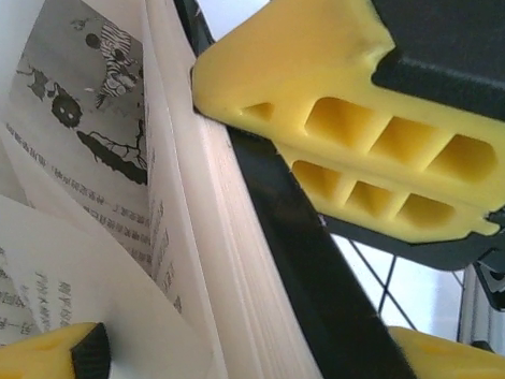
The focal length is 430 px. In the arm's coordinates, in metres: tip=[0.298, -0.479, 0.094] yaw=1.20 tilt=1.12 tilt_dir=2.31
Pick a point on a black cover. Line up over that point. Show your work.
Black cover: pixel (319, 286)
Where the gripper would land: (80, 369)
Offset right in the picture ≈ -0.015 m (as if seen from straight overhead; perspective puts the point's pixel right of the landing spot)
Offset up in the picture ≈ 0.004 m
Picture right, in the arm's axes = (cos(yaw), sin(yaw)) = (cos(1.20), sin(1.20)) = (0.362, 0.932)
Picture up, in the arm's axes = (-sin(yaw), cos(yaw)) = (-0.932, 0.362)
Move = offset right × picture right + offset up × picture up = -0.015 × (0.362, 0.932) + 0.004 × (-0.932, 0.362) = (-0.009, -0.013) m
New position = tip + move = (0.298, -0.479) + (-0.009, -0.013) = (0.289, -0.492) m
Distance to move = √((-0.009)² + (-0.013)²) = 0.016 m
Lined up to begin with (within 0.02 m)? 0.016 < 0.02, so yes
